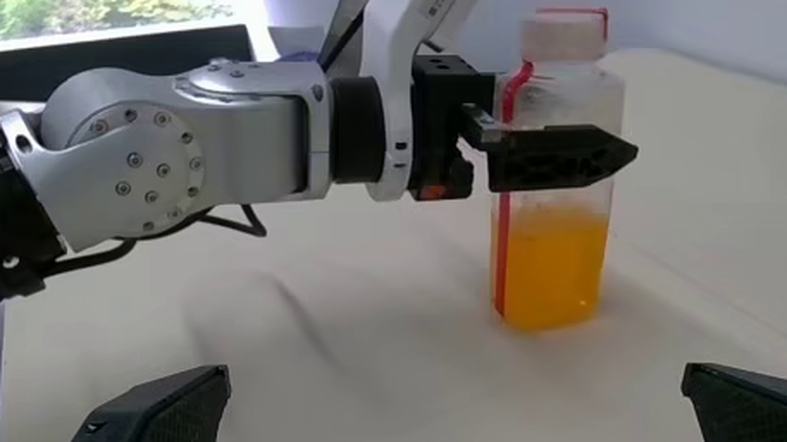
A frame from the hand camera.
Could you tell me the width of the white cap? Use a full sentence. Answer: Measured across, the white cap comes to 2.1 cm.
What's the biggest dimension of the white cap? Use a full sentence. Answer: The real-world length of the white cap comes to approximately 3.6 cm.
